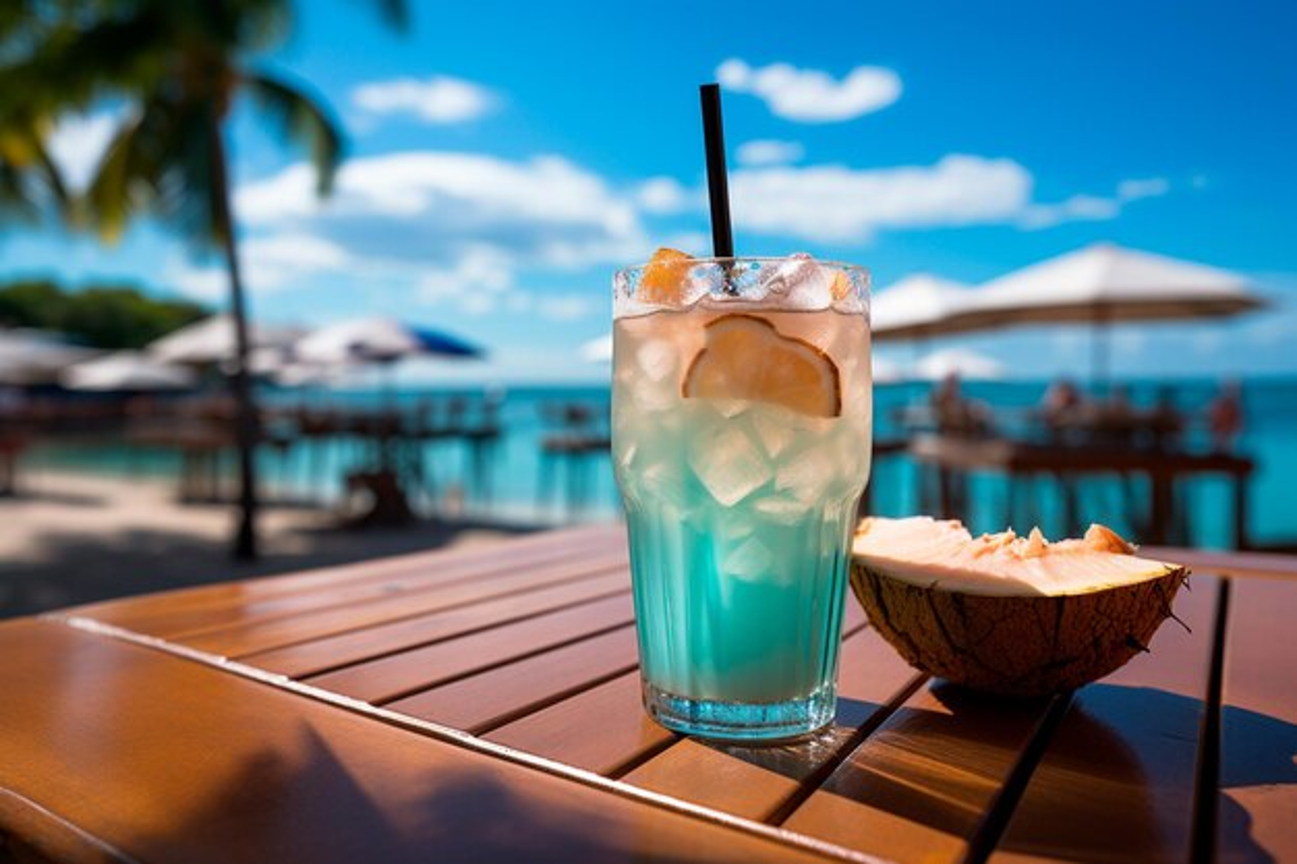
Give the 3D distance separating the lemon slice at [763, 367] and the coconut half at [1010, 603].
[a] 0.037 meters
[b] 0.104 meters
[c] 0.062 meters
Answer:
b
Give the 3D distance separating the ice cube at [728, 465] and the tall drinking glass at [742, 481].
Answer:
0.007 meters
I need the length of the coconut half.
[a] 0.099 meters
[b] 0.052 meters
[c] 0.027 meters
[d] 0.014 meters
Answer:
a
Estimate the black drinking straw's real width, not how big it looks in the image.
Answer:
0.006 meters
Quick question, how long is the tall drinking glass at [742, 481]?
[a] 0.653 meters
[b] 0.315 meters
[c] 0.152 meters
Answer:
c
Can you tell whether the tall drinking glass at [742, 481] is broader than 0.15 meters?
[a] Yes
[b] No
Answer:
b
